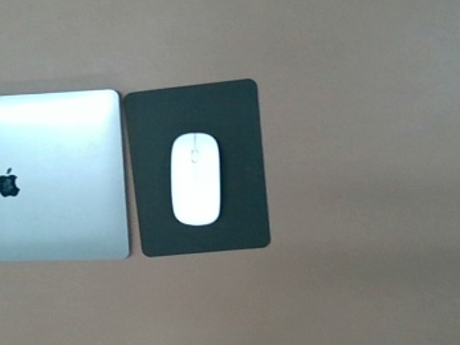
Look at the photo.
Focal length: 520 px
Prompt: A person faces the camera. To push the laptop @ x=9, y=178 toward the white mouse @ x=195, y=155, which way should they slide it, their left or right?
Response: left

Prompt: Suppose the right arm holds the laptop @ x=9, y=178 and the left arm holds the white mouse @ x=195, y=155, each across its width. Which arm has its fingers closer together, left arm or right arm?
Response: left arm

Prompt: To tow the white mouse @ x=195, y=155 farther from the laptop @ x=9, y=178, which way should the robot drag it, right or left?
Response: right

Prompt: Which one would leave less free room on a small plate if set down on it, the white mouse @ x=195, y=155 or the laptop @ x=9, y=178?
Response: the laptop

